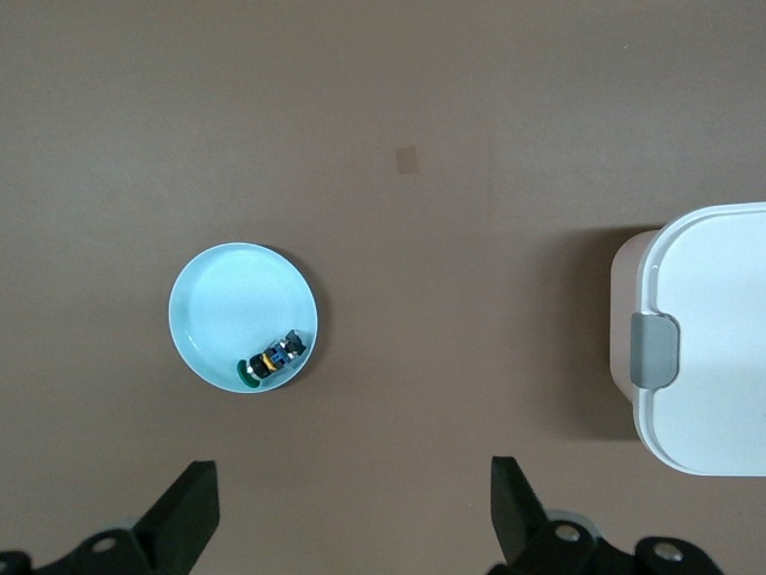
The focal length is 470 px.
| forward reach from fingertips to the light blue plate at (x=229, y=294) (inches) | 16.0 |
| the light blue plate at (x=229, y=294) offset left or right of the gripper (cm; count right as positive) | -18.4 |
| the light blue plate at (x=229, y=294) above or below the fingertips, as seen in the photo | above |
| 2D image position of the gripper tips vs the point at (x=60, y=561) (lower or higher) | higher |
